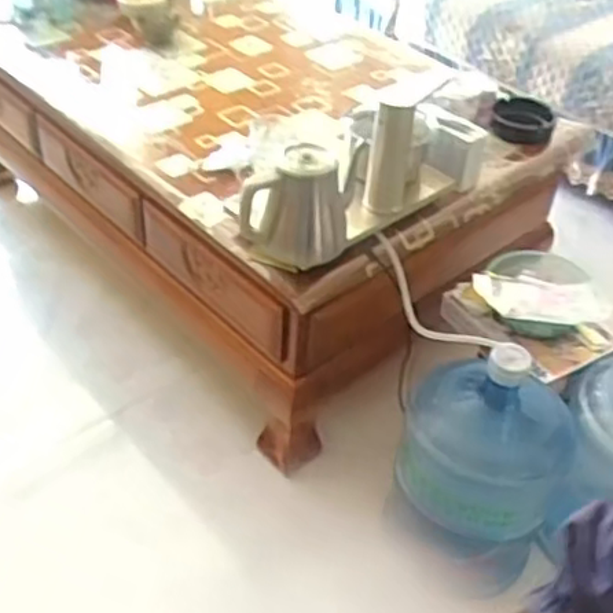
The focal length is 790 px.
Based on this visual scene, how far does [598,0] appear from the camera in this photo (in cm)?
253.6

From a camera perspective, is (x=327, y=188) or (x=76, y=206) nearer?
(x=327, y=188)

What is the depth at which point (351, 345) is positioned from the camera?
1412 millimetres

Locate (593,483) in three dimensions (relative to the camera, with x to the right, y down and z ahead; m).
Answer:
(0.447, 0.275, 1.239)

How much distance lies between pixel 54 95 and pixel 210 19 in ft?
1.733

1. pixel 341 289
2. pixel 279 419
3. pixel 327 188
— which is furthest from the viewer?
pixel 279 419

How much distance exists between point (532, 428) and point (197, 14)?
4.662 feet

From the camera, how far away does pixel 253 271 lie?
1.296 m

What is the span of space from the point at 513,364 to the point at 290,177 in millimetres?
414

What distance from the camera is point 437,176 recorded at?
4.695 feet

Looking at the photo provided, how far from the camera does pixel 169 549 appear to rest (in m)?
1.550

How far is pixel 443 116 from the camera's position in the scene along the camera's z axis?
4.620ft

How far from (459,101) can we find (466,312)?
15.46 inches

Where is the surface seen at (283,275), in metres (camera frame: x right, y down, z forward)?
(-0.035, -0.048, 1.225)

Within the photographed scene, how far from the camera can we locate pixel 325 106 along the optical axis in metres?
1.702

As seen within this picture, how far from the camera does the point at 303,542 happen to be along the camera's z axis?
1.570 metres

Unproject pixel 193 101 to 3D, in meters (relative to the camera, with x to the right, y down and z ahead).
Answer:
(-0.243, -0.441, 1.678)

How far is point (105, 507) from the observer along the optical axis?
1551 mm

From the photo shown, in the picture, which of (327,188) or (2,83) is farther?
(2,83)

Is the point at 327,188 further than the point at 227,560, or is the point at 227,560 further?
the point at 227,560

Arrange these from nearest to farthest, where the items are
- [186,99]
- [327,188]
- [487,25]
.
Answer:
[327,188] < [186,99] < [487,25]

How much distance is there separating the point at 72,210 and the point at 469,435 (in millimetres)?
1122

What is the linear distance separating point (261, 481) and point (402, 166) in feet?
2.225
